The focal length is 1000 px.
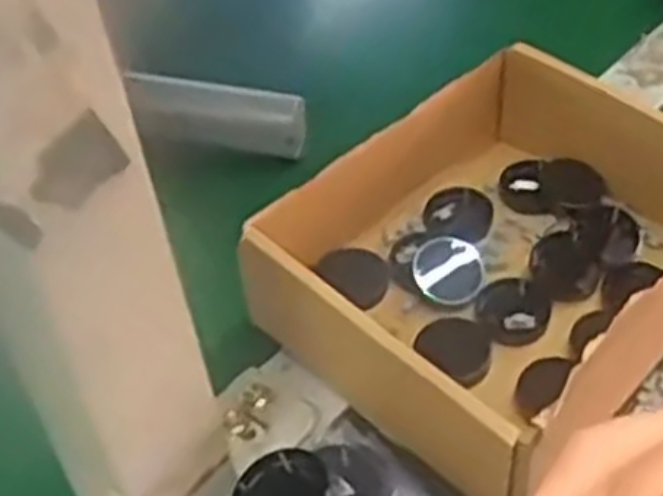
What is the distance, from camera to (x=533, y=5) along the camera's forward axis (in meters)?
0.679

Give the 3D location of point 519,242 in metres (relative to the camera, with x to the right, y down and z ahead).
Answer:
(0.081, -0.002, 0.431)

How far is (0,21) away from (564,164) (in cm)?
29.2

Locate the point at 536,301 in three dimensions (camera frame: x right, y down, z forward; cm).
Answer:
(8.4, 2.2, 40.5)

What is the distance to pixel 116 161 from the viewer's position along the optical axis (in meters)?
0.255

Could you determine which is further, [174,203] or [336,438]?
[174,203]

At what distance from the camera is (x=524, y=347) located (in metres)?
0.392

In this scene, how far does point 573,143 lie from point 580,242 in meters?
0.049

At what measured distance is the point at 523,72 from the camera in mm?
437

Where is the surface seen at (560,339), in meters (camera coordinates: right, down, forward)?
(0.090, 0.036, 0.390)

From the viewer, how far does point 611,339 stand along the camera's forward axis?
0.303 m

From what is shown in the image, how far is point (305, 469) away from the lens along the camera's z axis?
34.0cm

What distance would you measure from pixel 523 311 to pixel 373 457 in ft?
0.298

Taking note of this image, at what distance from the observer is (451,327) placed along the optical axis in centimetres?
40.0

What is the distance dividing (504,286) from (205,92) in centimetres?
17.7

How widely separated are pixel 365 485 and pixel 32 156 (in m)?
0.161

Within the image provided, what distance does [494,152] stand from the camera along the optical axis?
19.07 inches

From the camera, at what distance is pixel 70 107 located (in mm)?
240
